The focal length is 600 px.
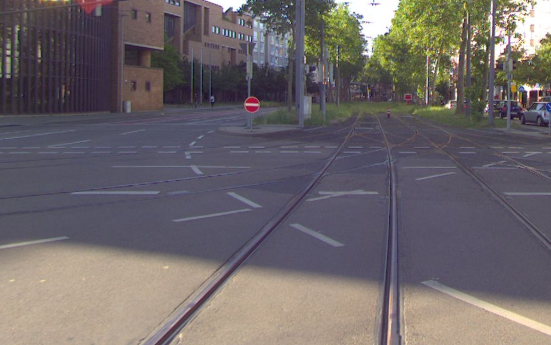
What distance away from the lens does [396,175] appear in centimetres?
1135

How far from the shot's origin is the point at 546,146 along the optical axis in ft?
57.7

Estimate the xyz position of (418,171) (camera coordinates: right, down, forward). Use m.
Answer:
(2.90, -0.01, 11.89)

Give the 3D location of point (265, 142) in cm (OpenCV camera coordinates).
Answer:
(-27, -92, 1891)

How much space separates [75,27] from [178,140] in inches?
1167

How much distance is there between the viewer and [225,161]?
13619mm

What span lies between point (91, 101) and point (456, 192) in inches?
1707

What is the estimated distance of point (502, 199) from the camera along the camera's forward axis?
876cm

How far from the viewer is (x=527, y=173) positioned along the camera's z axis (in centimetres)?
1153

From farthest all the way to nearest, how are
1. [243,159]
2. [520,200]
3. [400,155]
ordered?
[400,155], [243,159], [520,200]

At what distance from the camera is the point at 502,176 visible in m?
11.3

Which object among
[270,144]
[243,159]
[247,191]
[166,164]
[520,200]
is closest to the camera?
[520,200]

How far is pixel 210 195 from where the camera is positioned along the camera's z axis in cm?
909

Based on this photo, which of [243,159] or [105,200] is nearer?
[105,200]

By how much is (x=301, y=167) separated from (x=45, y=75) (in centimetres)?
3493

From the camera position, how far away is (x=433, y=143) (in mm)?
18754

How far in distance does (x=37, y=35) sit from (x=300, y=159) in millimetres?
33356

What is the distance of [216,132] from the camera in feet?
75.0

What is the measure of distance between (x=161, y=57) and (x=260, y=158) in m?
64.2

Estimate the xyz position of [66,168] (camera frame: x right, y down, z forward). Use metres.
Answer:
(-4.04, -0.11, 12.19)

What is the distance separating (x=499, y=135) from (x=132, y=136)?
13.7m

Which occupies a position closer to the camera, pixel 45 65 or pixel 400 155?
pixel 400 155

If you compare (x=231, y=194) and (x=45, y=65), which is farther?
(x=45, y=65)
